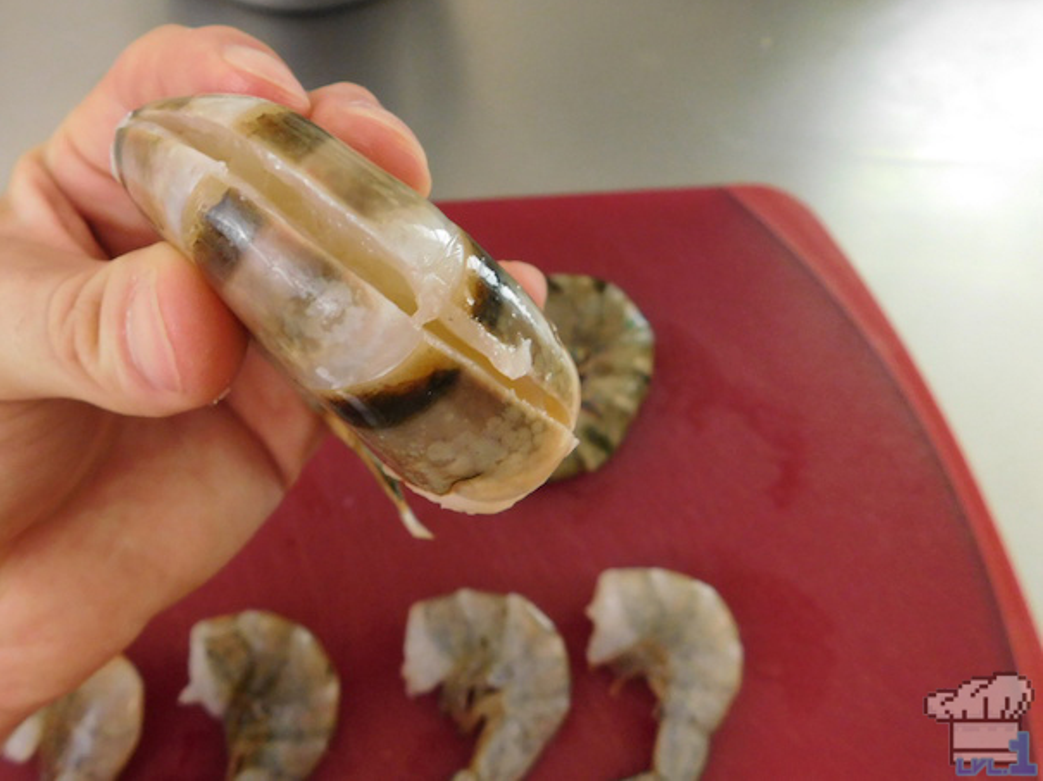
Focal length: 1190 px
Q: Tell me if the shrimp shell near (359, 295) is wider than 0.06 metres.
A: No
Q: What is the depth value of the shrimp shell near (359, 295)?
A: About 15.3 centimetres
